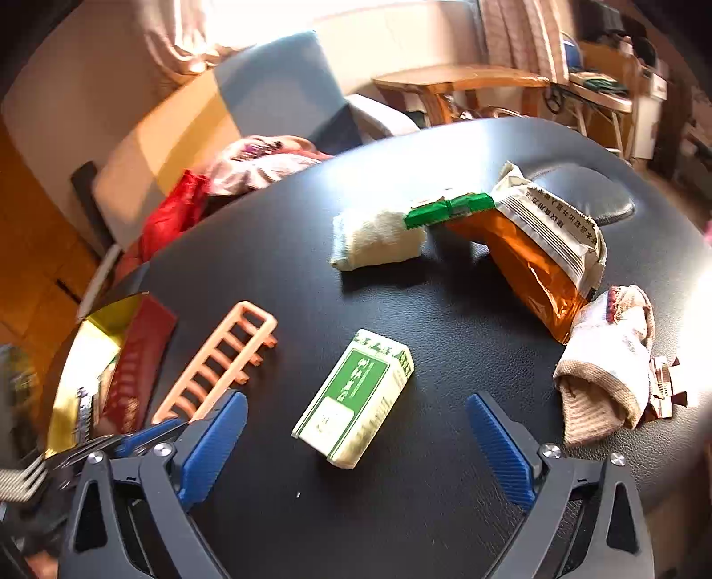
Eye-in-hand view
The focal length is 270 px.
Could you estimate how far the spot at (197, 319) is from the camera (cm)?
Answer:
Looks like 27.0 cm.
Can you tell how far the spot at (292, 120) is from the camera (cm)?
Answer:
Depth: 72.3 cm.
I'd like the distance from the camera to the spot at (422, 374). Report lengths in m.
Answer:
Roughly 0.164 m.
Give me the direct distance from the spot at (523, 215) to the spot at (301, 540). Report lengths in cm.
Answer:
Approximately 24.4 cm.
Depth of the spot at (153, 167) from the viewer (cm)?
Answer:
Around 71.3 cm.
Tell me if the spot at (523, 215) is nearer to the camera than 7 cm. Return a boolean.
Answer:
False
